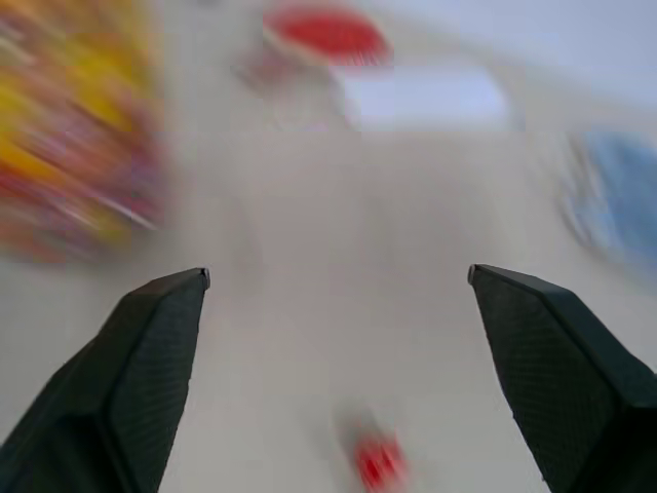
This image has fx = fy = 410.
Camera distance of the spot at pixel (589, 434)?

0.061 m

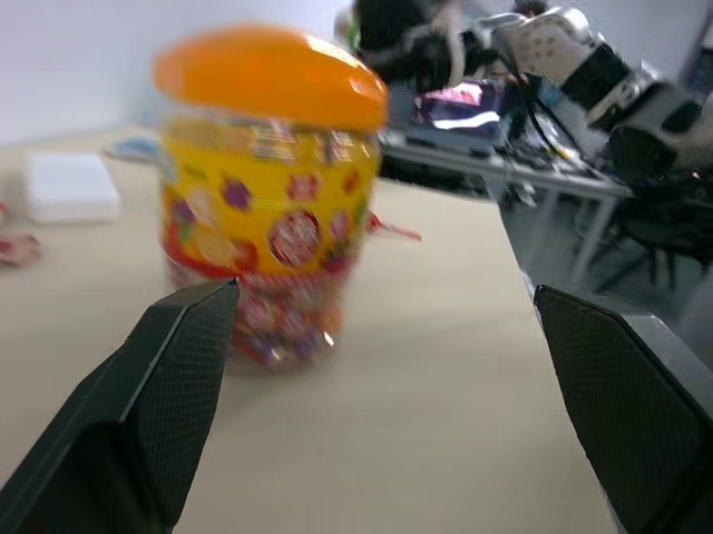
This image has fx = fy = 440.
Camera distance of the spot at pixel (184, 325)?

0.072 m

